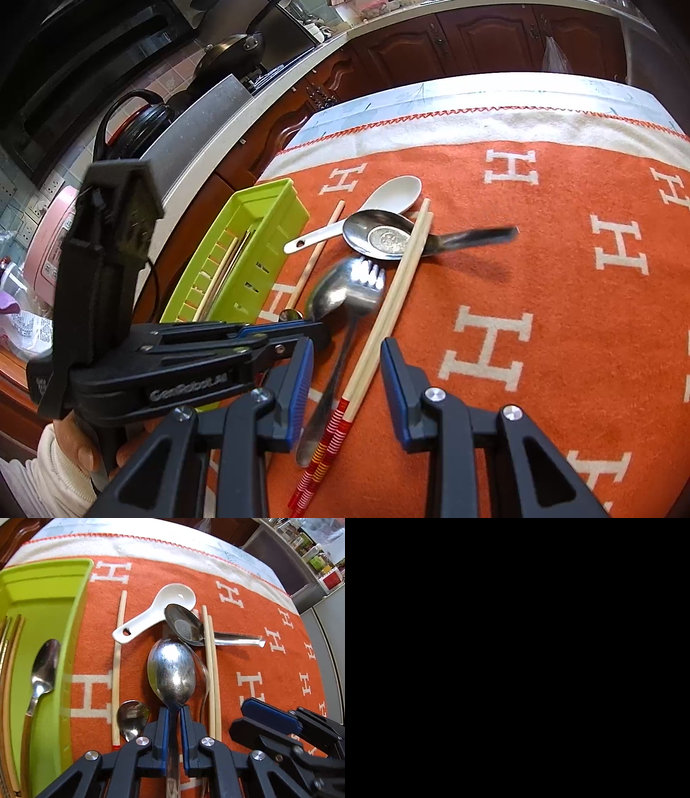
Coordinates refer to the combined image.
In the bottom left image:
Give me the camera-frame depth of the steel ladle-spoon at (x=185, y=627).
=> 15.7 centimeters
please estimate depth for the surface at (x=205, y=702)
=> 14.7 centimeters
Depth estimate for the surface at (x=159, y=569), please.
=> 19.9 centimeters
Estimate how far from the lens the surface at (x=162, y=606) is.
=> 16.0 centimeters
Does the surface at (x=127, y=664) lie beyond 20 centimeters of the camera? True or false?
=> false
